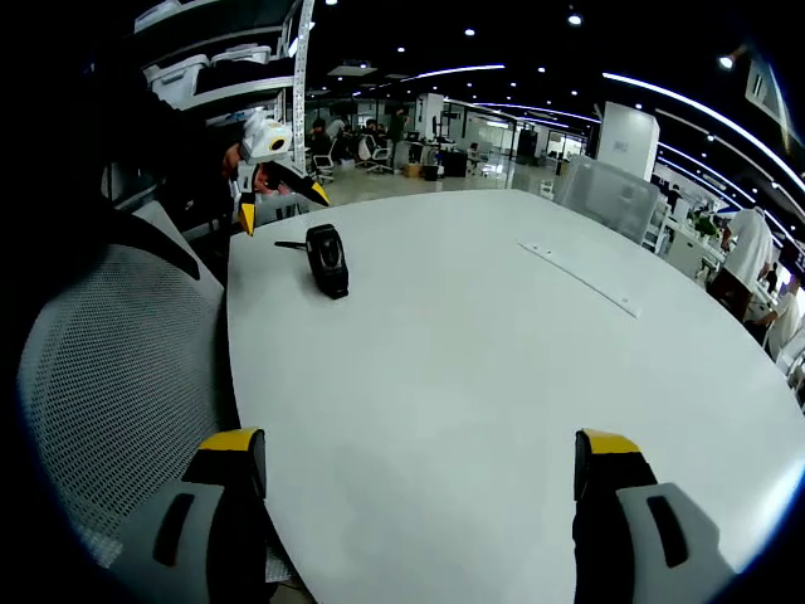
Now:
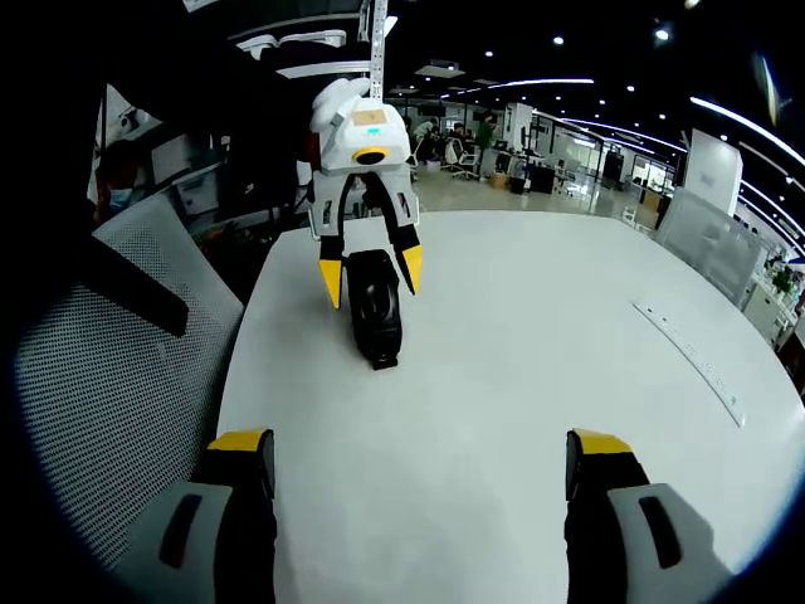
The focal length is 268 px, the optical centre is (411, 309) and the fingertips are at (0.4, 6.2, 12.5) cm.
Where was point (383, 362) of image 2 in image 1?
[339, 292]
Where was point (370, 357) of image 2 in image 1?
[329, 293]
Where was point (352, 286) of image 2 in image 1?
[312, 249]
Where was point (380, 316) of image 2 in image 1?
[333, 263]
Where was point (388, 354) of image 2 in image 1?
[341, 286]
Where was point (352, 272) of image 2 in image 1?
[312, 238]
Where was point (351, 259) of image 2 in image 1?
[309, 231]
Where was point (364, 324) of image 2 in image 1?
[323, 270]
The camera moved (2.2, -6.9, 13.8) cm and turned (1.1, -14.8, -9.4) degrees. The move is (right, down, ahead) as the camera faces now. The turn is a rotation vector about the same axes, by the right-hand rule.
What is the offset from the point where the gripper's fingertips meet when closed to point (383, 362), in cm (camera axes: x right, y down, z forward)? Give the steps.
Same point in image 1: (339, 292)
Lens distortion: small
Without the rotation = (339, 292) rotated by (-1.1, 14.8, 9.4) degrees = (413, 292)
Disparity in y = 292 - 362 = -70 px
Pixels from centre = 292 - 309 = -17 px
Depth = (focal length * move down - pixels from centre * move ahead) / disparity = (268 * (-6.9) - (-17) * 13.8) / (-70) = (-1849.2 - (-234.6)) / (-70) = -1614.6 / (-70) = 23.1 cm
Right of the camera = (x - centre x) * depth / focal length = (383 - 411) * 23.1 / 268 = -2.4 cm
Down from the camera = (y - centre y) * depth / focal length = (362 - 309) * 23.1 / 268 = 4.6 cm
Offset = (right, down, depth) - fingertips = (-2.4, 4.6, 23.1) - (0.4, 6.2, 12.5) = (-2.8, -1.6, 10.6) cm
Between the fingers? no
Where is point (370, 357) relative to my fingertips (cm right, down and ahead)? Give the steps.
Same point in image 1: (329, 293)
Lens distortion: small
Without the rotation = (329, 293) rotated by (-1.1, 14.8, 9.4) degrees = (403, 292)
Disparity in y = 292 - 357 = -65 px
Pixels from centre = 292 - 309 = -17 px
Depth = (focal length * move down - pixels from centre * move ahead) / disparity = (268 * (-6.9) - (-17) * 13.8) / (-65) = (-1849.2 - (-234.6)) / (-65) = -1614.6 / (-65) = 24.8 cm
Right of the camera ≈ -3.9 cm
Down from the camera ≈ 4.6 cm
Offset = (right, down, depth) - fingertips = (-3.9, 4.6, 24.8) - (0.4, 6.2, 12.5) = (-4.3, -1.6, 12.3) cm
Between the fingers? no
